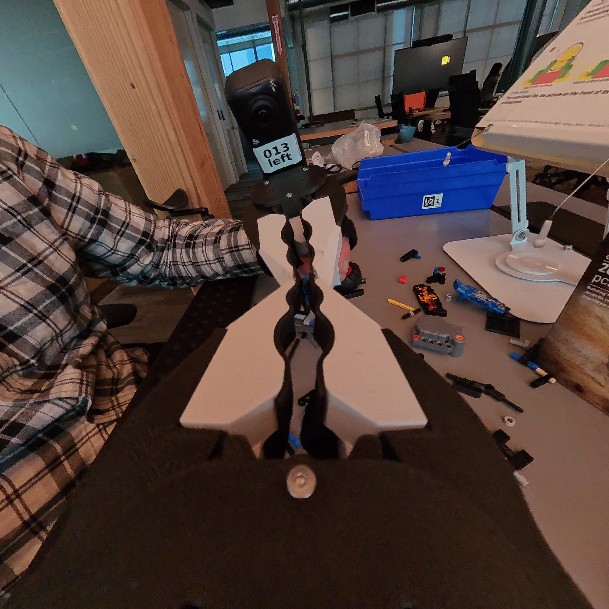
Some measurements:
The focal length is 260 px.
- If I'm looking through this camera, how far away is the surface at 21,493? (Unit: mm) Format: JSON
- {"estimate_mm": 219}
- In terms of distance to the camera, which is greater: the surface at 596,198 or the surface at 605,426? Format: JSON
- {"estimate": "surface at 596,198"}
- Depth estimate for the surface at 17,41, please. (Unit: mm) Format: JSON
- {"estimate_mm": 1697}
